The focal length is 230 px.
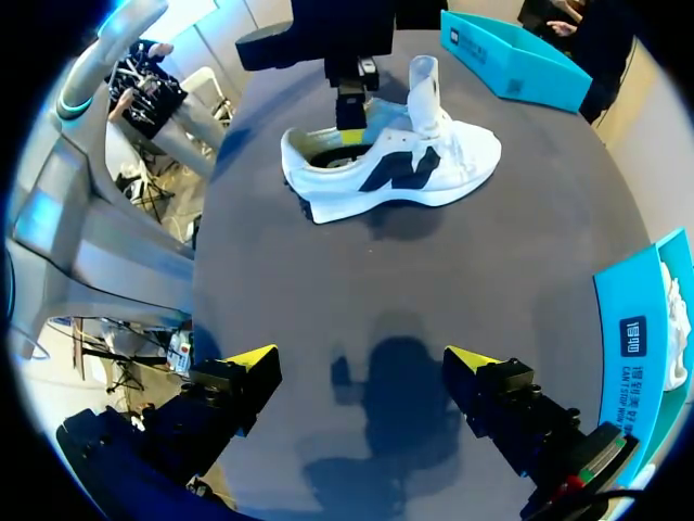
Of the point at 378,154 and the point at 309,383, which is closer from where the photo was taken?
the point at 378,154

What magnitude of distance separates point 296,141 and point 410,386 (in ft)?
0.986

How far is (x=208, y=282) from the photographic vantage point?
0.309 metres

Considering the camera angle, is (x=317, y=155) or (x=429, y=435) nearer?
(x=429, y=435)

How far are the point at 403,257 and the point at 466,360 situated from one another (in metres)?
0.184

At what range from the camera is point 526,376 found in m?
0.067

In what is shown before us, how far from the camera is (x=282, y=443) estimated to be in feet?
0.742

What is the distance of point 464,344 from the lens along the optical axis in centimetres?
23.2

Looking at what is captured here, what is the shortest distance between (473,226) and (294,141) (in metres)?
0.239

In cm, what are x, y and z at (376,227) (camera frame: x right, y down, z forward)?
(1.9, -5.0, 28.7)

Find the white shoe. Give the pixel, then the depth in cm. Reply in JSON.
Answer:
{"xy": [402, 162], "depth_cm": 22.4}

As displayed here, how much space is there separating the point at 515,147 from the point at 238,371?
457 millimetres

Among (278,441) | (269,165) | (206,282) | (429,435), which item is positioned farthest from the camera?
(269,165)

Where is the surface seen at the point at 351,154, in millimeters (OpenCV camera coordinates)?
(-13, -144, 268)

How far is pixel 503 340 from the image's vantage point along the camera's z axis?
8.83 inches

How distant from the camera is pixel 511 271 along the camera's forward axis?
0.244m

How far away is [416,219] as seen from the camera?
28.2 cm

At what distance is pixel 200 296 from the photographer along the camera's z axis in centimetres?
30.5
